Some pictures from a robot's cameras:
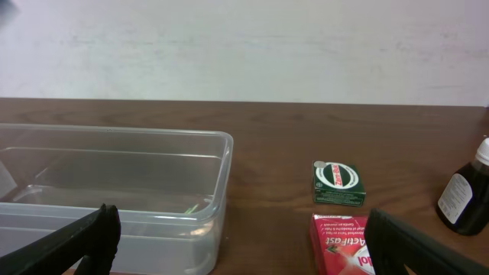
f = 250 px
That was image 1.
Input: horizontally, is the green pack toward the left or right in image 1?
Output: right
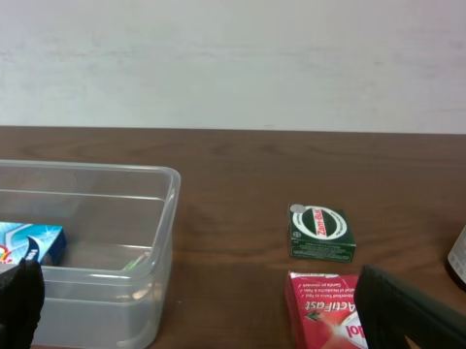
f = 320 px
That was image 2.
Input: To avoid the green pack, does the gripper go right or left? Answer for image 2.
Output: left
